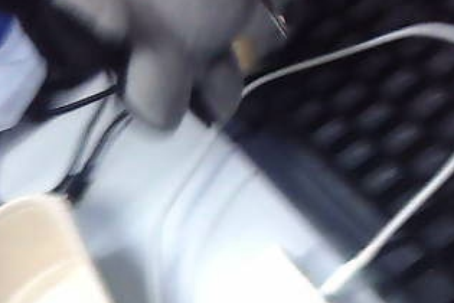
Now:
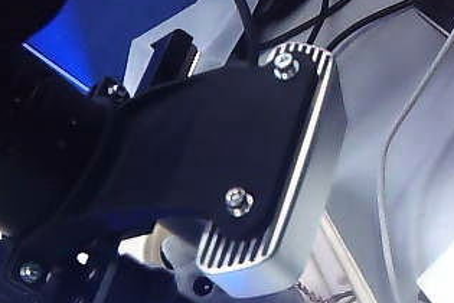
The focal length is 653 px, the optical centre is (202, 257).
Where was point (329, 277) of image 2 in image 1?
out of view
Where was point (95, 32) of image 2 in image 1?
out of view
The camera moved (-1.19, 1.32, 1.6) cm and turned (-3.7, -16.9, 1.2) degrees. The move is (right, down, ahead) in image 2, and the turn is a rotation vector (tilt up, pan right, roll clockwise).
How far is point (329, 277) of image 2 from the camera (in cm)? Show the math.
Match in image 1: out of view, so can't triangulate
Depth by eye ≈ 34.5 cm
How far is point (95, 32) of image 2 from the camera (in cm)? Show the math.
Match in image 1: out of view, so can't triangulate
Depth by eye ≈ 52.6 cm
